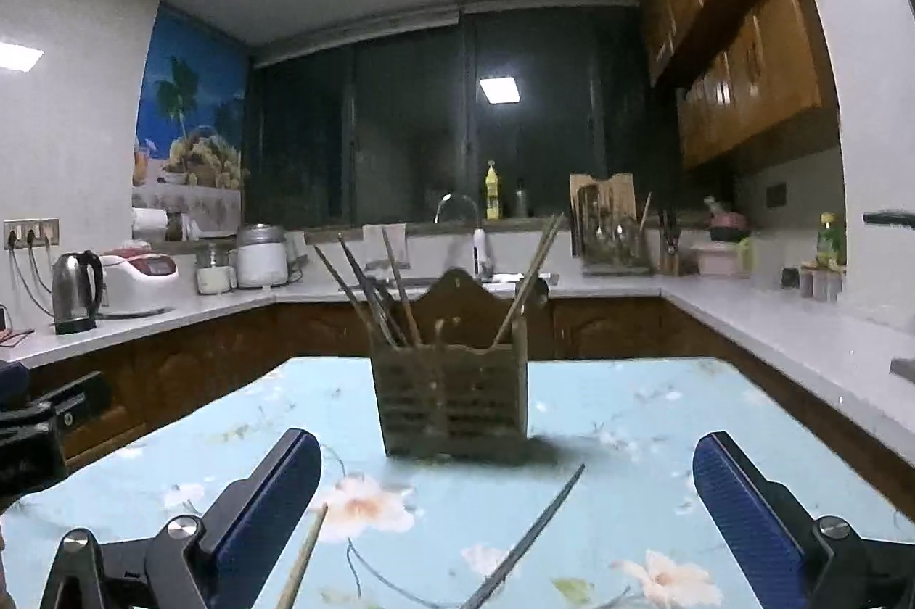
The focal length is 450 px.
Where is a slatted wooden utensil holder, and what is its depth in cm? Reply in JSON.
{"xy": [452, 396], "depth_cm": 41.8}
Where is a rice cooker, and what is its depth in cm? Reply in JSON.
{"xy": [263, 262], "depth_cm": 185.8}
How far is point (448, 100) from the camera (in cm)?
215.0
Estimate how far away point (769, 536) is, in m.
0.067
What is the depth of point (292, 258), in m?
2.132
